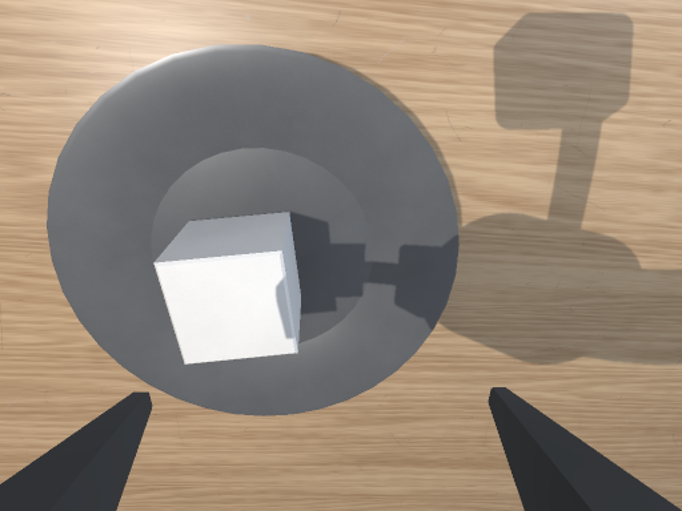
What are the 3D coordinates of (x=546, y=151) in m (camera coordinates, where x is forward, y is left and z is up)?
(0.236, -0.121, 0.062)

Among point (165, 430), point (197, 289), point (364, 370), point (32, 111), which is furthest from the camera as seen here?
point (165, 430)

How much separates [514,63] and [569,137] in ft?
0.18

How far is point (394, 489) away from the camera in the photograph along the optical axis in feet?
1.17

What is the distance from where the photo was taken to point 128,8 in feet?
0.64

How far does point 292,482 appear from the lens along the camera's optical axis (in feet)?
1.13

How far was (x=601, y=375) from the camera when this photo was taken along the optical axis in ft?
1.03

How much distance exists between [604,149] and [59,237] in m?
0.32

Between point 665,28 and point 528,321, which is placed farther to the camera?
point 528,321

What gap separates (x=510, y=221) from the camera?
254 millimetres

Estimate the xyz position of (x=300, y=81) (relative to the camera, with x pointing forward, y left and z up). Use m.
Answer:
(0.200, 0.020, 0.086)

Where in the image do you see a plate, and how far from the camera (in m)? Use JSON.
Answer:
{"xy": [256, 163], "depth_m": 0.226}

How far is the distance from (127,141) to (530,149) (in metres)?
0.22

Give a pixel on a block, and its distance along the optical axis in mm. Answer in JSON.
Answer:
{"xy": [232, 288], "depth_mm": 191}

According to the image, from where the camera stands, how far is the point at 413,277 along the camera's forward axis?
25.3cm

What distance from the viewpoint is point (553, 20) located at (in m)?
0.21

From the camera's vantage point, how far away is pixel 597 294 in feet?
0.92

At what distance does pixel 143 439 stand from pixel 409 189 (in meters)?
0.28

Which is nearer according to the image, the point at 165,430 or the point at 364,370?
the point at 364,370
